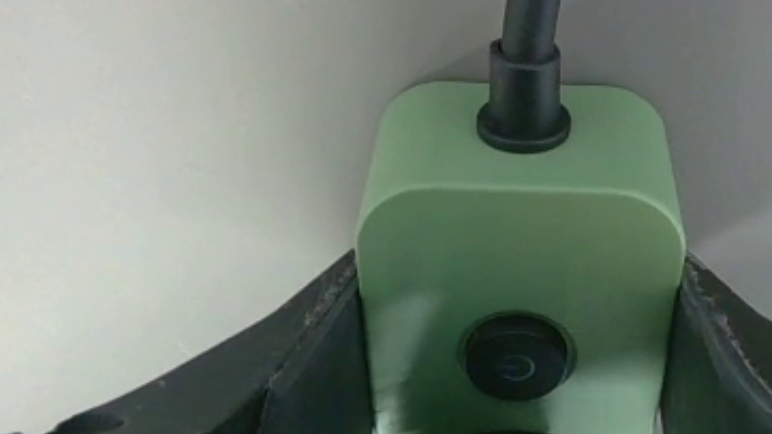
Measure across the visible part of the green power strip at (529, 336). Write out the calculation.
Physical size ≈ 4.4 cm
Edges: (364, 308), (663, 359)
Size in the image = √((663 − 364)² + (359 − 308)²) = 303 px
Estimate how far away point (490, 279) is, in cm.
11.4
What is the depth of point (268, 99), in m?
0.134
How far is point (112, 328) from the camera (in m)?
0.161
